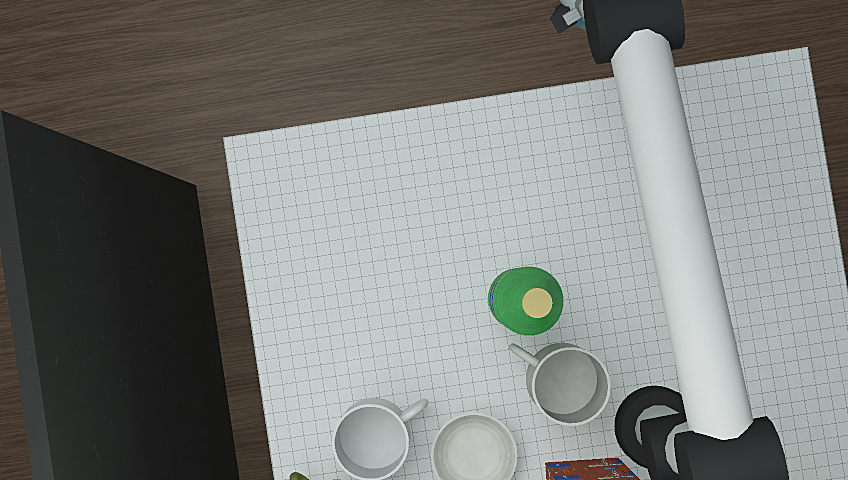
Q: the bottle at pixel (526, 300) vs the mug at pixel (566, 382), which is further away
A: the mug
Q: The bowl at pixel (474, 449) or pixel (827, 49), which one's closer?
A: the bowl at pixel (474, 449)
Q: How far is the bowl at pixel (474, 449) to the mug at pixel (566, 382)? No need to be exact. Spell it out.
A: fourteen centimetres
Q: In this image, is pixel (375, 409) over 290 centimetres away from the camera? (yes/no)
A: no
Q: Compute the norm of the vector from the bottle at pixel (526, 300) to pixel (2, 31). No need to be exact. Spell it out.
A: one hundred thirty-three centimetres
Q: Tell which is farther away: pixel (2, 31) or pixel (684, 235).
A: pixel (2, 31)
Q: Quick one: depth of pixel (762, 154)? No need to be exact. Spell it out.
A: one hundred fifty-three centimetres
